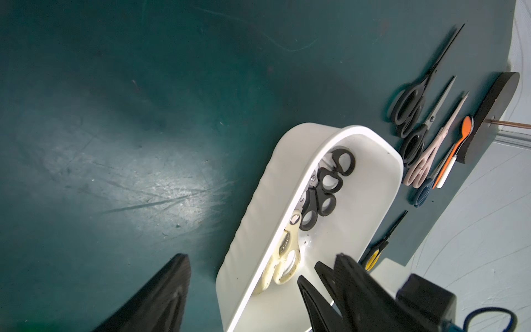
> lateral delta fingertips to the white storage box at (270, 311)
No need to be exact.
Right: 0.01 m.
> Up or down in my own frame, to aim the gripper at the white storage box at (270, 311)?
Down.
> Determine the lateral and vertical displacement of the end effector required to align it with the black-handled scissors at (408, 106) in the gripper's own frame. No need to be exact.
Right: 0.22 m; up: 0.03 m.
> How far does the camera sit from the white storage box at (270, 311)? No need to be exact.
Around 0.25 m.
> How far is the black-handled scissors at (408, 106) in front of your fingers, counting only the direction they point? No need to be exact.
Around 0.22 m.
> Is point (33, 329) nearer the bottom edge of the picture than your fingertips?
Yes.
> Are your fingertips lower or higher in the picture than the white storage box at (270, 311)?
Higher.
